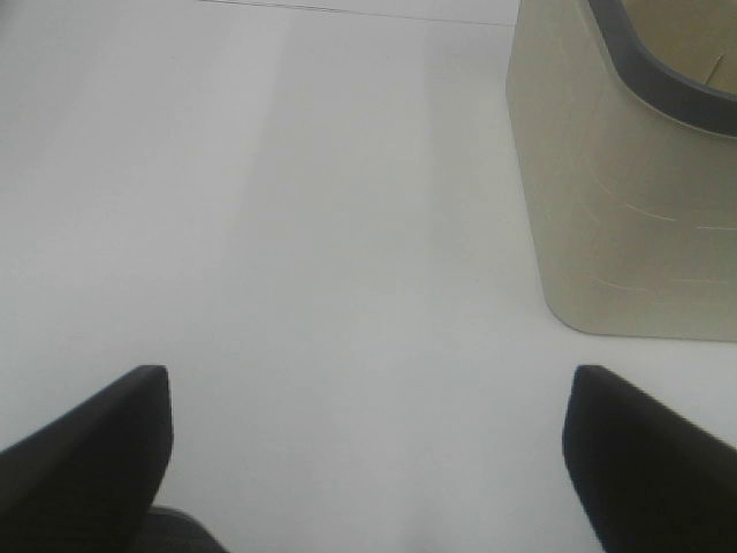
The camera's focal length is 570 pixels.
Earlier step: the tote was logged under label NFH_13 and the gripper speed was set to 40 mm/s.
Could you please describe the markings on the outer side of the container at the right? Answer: Faint horizontal lines
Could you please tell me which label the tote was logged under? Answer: NFH_13
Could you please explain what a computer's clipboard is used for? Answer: It temporarily holds copied or cut content so that it can be pasted elsewhere.
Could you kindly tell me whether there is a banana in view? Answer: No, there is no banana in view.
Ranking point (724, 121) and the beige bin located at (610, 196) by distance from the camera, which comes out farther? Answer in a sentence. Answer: The beige bin located at (610, 196) is further.
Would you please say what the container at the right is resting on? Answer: A pale, smooth surface
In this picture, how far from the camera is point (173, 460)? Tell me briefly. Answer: About 13.4 inches.
